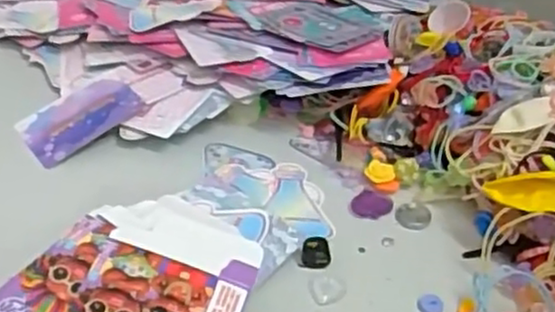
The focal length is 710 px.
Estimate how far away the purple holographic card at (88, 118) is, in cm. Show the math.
Opposite edges: (29, 149), (128, 85)
Real size ≈ 9.2 cm
Apparent size = √((128 − 29)² + (149 − 85)²) = 118 px
Distance = focal length × real size ÷ apparent size = 710 × 9.2 ÷ 118 = 55.4 cm
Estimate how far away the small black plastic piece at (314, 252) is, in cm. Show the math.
Opposite edges: (299, 256), (331, 256)
Real size ≈ 2.0 cm
Apparent size = 331 − 299 = 32 px
Distance = focal length × real size ÷ apparent size = 710 × 2.0 ÷ 32 = 44.4 cm
